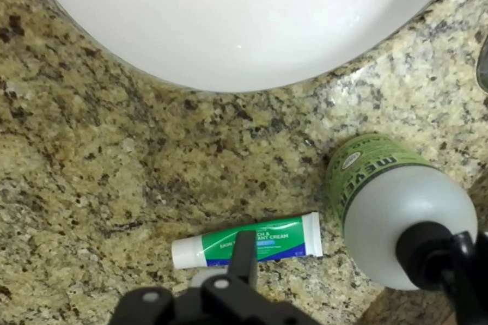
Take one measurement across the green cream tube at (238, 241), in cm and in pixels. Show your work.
Physical span: about 11.4 cm
Opposite edges: (171, 247), (320, 234)
Apparent span = sqrt((320 - 171)^2 + (247 - 234)^2) = 150 px
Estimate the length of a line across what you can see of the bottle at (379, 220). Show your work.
Physical span: about 6.1 cm
Opposite edges: (349, 252), (432, 166)
Apparent span = sqrt((432 - 349)^2 + (252 - 166)^2) = 120 px
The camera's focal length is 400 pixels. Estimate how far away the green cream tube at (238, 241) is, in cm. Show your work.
Depth = focal length * physical span / apparent span = 400 * 11.4 / 150 = 30.4 cm
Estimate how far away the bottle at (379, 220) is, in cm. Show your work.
Depth = focal length * physical span / apparent span = 400 * 6.1 / 120 = 20.3 cm
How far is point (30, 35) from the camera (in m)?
0.27
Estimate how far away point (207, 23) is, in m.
0.28
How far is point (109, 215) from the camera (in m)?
0.31
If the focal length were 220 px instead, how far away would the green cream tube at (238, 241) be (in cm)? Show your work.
Depth = focal length * physical span / apparent span = 220 * 11.4 / 150 = 16.7 cm
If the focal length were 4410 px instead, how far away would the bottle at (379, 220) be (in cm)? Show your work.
Depth = focal length * physical span / apparent span = 4410 * 6.1 / 120 = 224.2 cm
